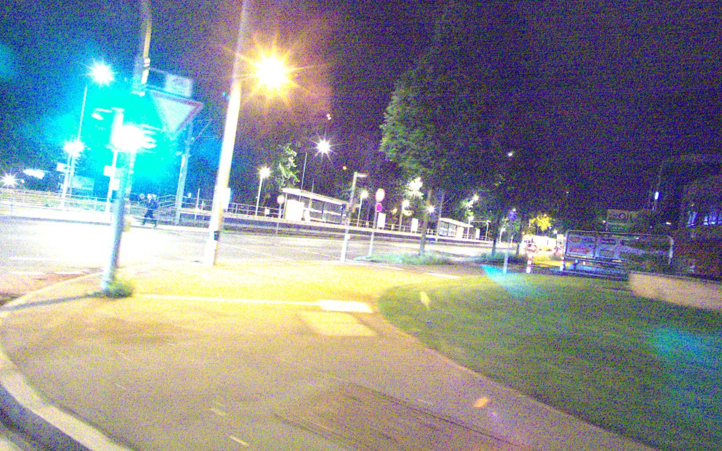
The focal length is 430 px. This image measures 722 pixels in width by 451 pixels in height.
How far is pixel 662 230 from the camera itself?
12481 mm

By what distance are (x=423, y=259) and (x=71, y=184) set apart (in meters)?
34.4

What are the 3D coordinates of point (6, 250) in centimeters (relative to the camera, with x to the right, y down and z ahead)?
(-862, 59, 1055)

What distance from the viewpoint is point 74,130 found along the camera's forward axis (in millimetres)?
42525

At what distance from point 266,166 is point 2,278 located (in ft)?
157

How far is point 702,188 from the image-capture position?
1899 inches

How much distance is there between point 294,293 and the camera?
857 centimetres

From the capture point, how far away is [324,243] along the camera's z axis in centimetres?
3024

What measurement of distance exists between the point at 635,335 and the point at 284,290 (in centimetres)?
607

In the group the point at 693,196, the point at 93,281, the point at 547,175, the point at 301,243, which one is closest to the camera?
the point at 93,281

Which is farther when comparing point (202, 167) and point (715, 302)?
point (202, 167)

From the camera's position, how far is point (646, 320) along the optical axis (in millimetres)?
5761

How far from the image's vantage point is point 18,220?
17269mm

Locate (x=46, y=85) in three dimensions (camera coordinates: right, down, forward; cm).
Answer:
(-2958, -1265, 4110)

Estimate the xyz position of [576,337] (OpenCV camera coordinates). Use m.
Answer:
(2.80, 1.40, 5.44)

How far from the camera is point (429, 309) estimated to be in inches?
293

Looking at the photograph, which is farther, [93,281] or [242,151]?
[242,151]

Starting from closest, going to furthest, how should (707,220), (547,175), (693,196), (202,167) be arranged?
(547,175), (707,220), (693,196), (202,167)

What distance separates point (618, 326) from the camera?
5.63 m

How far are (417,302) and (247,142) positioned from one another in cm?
5106

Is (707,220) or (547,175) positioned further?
(707,220)

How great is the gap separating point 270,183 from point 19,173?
93.3ft

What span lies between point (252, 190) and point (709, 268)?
58714 mm
